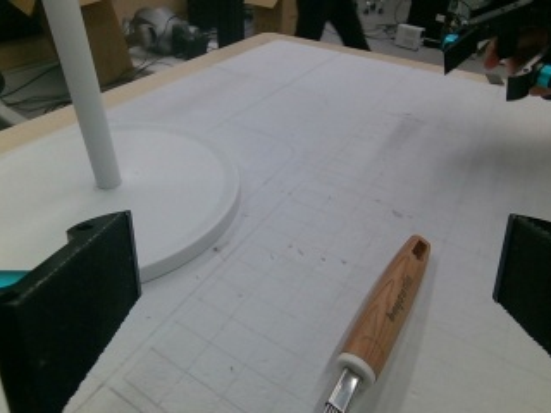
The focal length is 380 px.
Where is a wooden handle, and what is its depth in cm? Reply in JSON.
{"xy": [379, 324], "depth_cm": 19.3}
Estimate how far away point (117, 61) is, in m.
2.146
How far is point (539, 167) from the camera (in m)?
0.377
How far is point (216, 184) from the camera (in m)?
0.305
